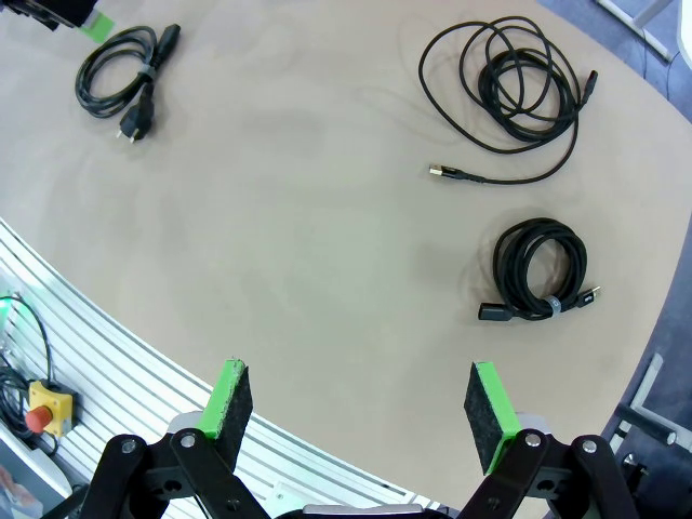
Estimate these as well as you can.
Tell me which of the spot at (x=82, y=378) and the spot at (x=188, y=183) sits nearer to the lens. Tell me briefly. Answer: The spot at (x=188, y=183) is nearer.
Work out how far the bound coil at pixel (x=507, y=266) is from the camera's viewpoint. [m] Tell me briefly. Answer: Roughly 0.365 meters from the viewpoint.
The spot at (x=564, y=346) — depth? [m] Tell me briefly. Answer: I'd say 0.376 meters.
From the camera, how far is the spot at (x=84, y=123)? [m] Tell me briefly. Answer: It's 0.395 meters away.
